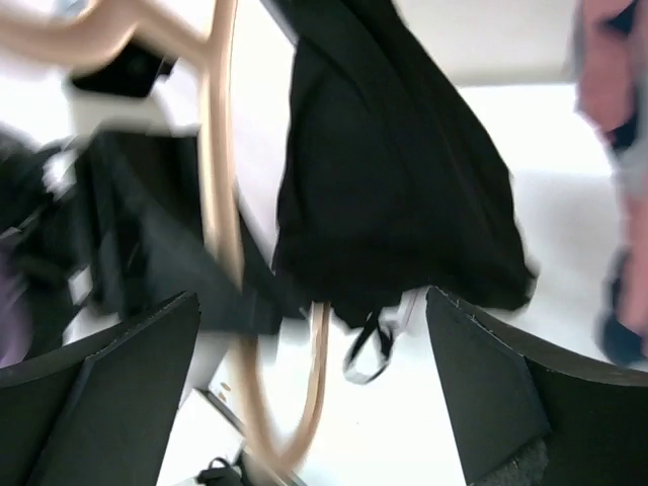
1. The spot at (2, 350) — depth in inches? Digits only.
9.2
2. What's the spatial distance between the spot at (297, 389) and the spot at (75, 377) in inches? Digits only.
24.2
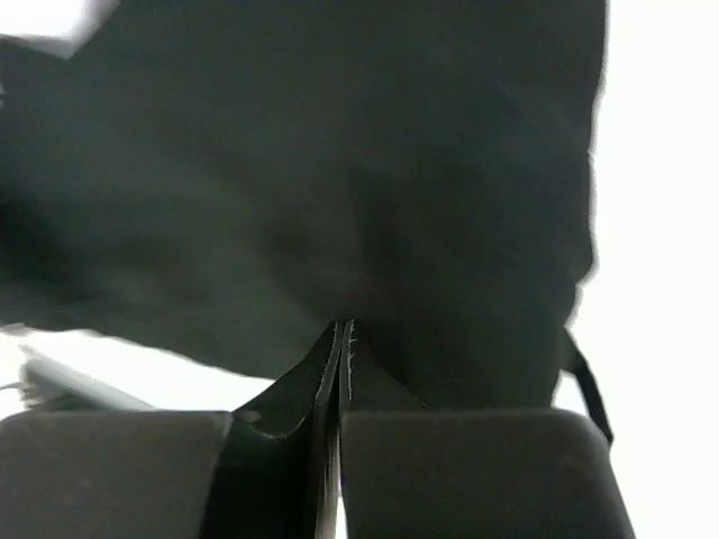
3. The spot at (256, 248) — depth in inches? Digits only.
7.4
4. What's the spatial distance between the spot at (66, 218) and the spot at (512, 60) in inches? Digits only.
8.7
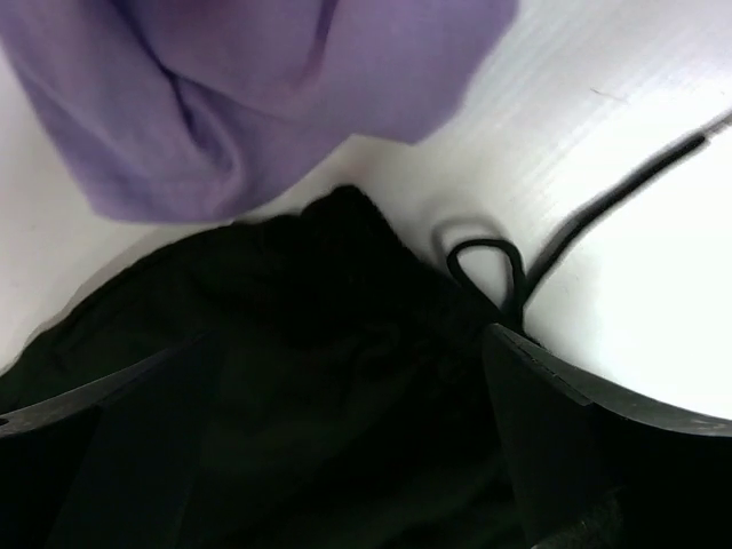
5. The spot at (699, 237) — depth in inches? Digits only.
7.3
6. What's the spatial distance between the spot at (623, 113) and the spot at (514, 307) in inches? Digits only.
3.6
